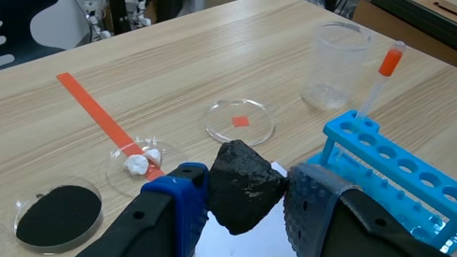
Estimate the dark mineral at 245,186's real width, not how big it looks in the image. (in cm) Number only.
2.7
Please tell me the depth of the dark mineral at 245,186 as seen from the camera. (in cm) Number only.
13.7
